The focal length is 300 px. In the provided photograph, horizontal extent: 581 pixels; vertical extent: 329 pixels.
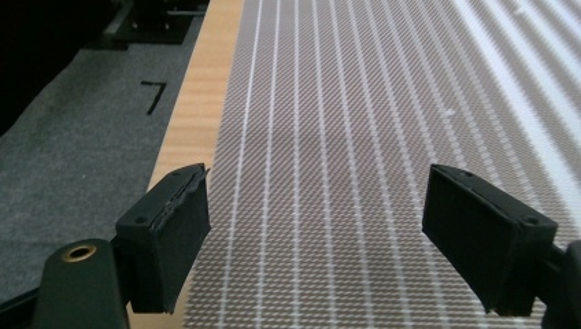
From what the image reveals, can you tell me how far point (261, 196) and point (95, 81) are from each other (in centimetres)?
124.7

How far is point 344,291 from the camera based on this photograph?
0.349ft

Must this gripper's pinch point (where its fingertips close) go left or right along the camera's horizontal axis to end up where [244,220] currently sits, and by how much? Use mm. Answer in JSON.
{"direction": "left", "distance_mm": 28}

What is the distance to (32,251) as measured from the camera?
75.0 cm

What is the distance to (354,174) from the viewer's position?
133mm

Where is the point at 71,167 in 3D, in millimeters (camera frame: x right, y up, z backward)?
(-658, -9, -888)

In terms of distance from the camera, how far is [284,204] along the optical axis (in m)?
0.125

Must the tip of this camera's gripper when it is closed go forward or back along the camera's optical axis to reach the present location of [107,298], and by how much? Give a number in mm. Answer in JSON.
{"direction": "back", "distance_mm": 64}

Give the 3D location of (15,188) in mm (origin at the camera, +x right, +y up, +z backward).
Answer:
(-792, -68, -850)

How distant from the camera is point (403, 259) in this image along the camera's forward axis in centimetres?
11.3

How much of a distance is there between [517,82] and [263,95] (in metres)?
0.144

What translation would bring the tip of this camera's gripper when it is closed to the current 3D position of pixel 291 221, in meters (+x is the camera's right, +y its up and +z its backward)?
(-0.009, -0.015, -0.007)

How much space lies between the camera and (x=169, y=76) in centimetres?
111.3

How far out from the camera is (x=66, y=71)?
44.38 inches

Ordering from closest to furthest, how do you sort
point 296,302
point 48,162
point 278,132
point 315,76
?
point 296,302 → point 278,132 → point 315,76 → point 48,162

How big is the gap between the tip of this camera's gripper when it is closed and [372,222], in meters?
0.029

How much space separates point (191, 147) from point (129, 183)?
0.840 metres

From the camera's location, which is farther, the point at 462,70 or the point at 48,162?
the point at 48,162

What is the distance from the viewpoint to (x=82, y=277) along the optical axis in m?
0.054

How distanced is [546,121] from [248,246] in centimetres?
16.1

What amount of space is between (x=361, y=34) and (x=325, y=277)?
153 mm

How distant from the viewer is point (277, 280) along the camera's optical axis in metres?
0.108

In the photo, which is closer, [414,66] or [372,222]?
[372,222]

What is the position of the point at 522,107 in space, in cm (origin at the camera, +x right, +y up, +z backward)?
(12.3, 3.0, -15.7)

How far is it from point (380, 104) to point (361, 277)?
90 millimetres

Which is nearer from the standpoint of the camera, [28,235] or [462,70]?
[462,70]

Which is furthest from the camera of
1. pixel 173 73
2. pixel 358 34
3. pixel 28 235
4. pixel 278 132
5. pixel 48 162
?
pixel 173 73
